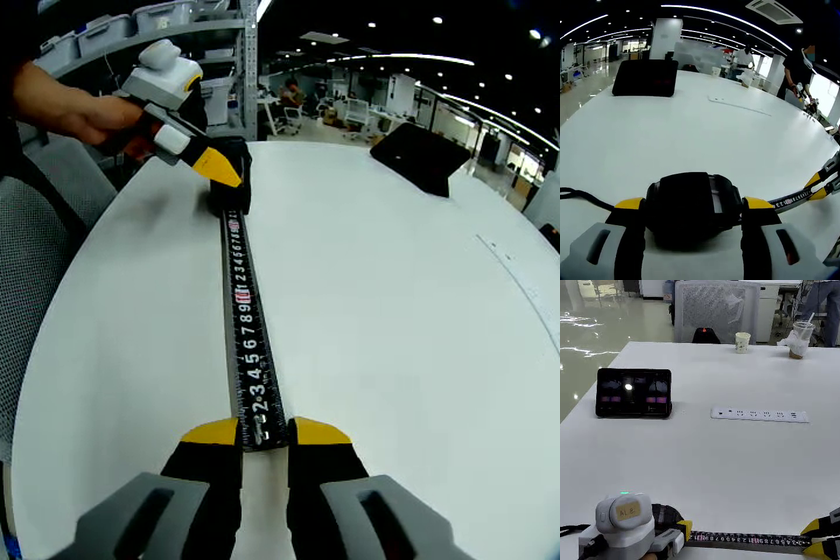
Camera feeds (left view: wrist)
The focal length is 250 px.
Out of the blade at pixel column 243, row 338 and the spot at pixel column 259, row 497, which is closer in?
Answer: the spot at pixel column 259, row 497
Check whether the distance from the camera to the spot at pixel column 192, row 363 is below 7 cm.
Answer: no
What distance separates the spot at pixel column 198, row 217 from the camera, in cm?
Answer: 26.2 cm
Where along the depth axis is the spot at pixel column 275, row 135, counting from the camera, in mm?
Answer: 3234 mm
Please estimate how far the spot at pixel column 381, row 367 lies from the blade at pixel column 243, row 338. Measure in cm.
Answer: 9.4 cm
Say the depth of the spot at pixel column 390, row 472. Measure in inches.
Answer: 3.9 in
